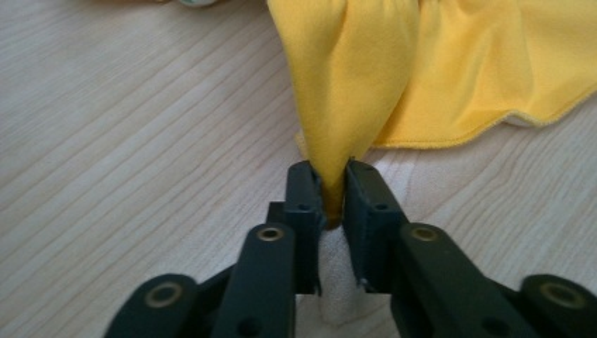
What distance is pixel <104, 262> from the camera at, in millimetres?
114 mm
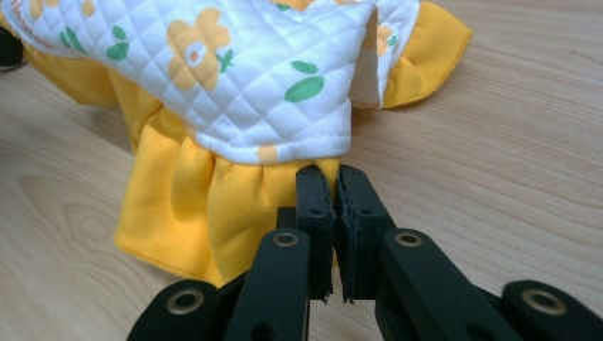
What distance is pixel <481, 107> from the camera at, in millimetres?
173 mm
